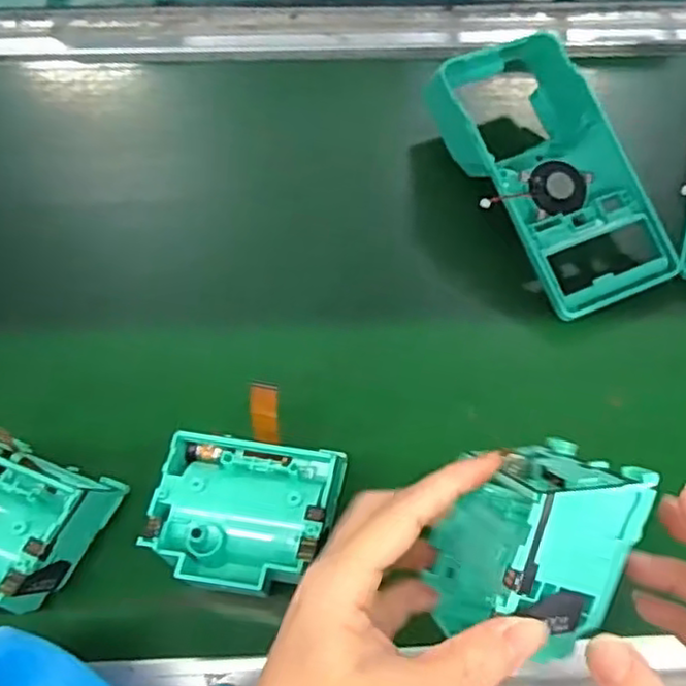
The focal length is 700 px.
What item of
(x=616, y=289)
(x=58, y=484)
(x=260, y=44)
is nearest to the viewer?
(x=58, y=484)

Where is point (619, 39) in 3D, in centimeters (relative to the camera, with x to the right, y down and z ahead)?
(20.1, -21.5, 51.2)

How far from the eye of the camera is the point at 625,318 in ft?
1.275

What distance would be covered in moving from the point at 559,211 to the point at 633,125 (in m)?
0.142

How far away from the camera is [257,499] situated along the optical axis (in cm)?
30.4

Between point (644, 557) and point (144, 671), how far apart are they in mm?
221

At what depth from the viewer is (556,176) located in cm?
41.7

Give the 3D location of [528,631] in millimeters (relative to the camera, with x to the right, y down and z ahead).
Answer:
(57, 88, 200)

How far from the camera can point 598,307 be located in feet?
1.271

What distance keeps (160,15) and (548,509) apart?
485mm

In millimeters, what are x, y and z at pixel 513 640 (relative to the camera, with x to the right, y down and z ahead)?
(52, 90, 198)

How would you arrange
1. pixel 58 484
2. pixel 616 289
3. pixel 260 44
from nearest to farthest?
1. pixel 58 484
2. pixel 616 289
3. pixel 260 44

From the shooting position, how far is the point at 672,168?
486 mm

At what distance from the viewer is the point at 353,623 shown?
21.9 cm

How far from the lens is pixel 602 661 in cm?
19.2

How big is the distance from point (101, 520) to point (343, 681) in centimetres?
17.0

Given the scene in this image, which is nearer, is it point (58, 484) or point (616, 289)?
point (58, 484)

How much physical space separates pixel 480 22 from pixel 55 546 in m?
0.452

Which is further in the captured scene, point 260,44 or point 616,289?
point 260,44

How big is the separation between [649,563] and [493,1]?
1.461 ft

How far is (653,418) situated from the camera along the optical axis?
36.0cm

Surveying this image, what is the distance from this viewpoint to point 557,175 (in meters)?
0.417
